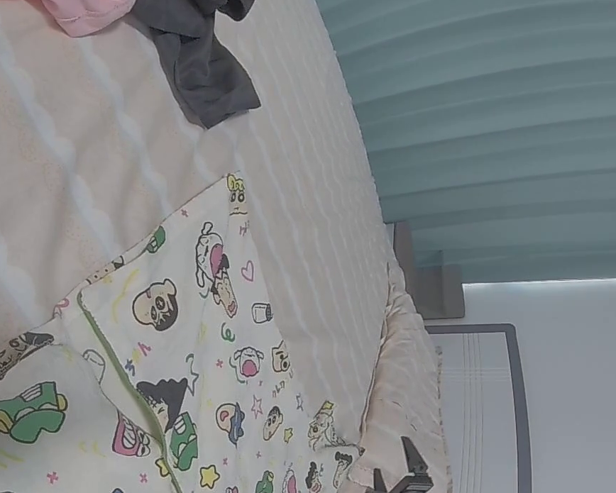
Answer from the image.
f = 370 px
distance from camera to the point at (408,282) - 66in
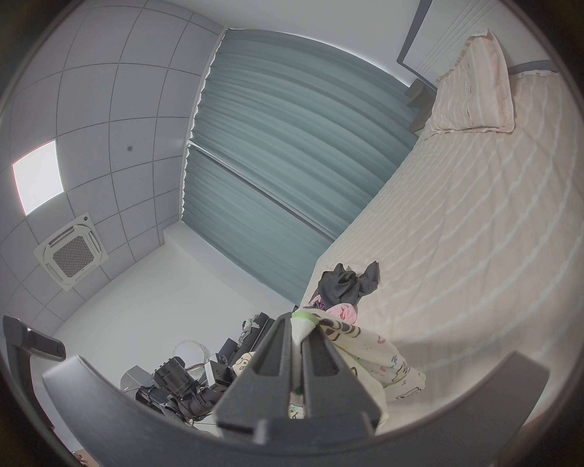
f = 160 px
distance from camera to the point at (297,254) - 86in
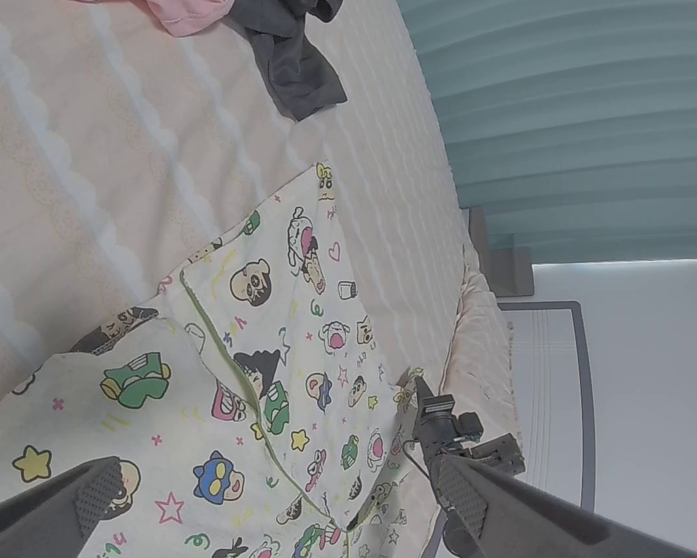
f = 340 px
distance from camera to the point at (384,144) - 24in
